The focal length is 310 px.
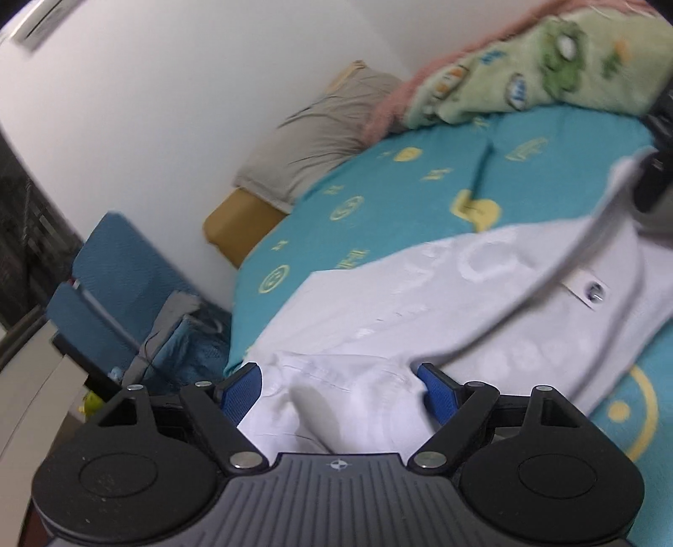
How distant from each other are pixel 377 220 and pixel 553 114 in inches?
14.15

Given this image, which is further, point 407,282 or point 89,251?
point 89,251

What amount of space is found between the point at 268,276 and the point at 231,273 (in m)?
0.635

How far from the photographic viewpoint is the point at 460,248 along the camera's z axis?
9.44 inches

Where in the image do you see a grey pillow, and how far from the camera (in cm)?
[319,131], 91.3 cm

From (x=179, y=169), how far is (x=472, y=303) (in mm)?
1188

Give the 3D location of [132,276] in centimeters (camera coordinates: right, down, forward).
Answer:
(-83.3, -7.5, 105.8)

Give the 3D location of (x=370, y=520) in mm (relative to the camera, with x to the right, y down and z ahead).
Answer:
(5, 39, 44)

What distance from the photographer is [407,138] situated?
2.463ft

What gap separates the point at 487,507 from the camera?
0.043 m

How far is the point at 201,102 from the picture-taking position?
0.950 m

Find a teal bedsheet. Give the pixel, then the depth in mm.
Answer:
[399, 197], 481 mm

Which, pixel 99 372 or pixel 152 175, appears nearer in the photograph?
pixel 99 372

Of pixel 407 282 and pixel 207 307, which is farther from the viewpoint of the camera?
pixel 207 307

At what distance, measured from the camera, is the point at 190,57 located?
0.864 meters

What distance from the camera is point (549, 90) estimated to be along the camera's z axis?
0.357m

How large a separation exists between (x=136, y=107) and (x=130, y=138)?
130 mm

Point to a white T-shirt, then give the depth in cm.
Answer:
(421,303), 22.1 cm

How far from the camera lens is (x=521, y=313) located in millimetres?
159

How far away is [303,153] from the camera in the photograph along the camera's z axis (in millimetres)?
913
